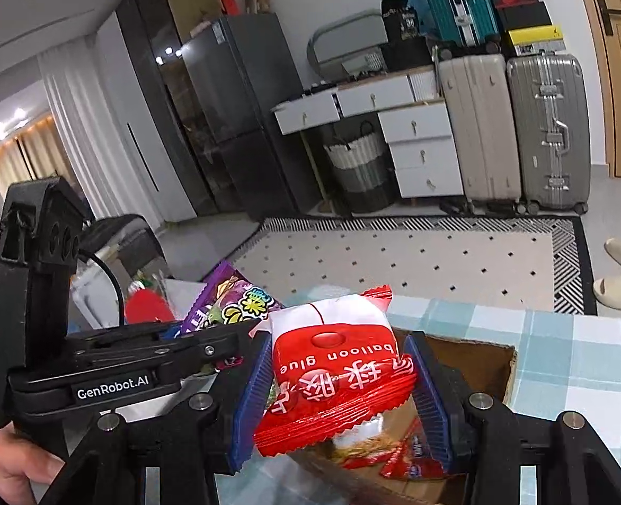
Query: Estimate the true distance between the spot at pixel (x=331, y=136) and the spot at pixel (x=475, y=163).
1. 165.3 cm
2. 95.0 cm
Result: 2. 95.0 cm
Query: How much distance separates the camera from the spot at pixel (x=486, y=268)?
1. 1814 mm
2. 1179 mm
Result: 2. 1179 mm
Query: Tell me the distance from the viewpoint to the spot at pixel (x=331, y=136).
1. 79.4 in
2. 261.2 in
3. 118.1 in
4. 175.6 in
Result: 1. 79.4 in
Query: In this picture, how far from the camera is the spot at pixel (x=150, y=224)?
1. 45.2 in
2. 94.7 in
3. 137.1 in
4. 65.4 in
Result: 3. 137.1 in
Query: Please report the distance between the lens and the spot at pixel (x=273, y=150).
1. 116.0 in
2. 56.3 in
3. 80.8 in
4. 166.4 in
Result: 3. 80.8 in
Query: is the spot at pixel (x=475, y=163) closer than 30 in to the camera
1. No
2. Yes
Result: 1. No
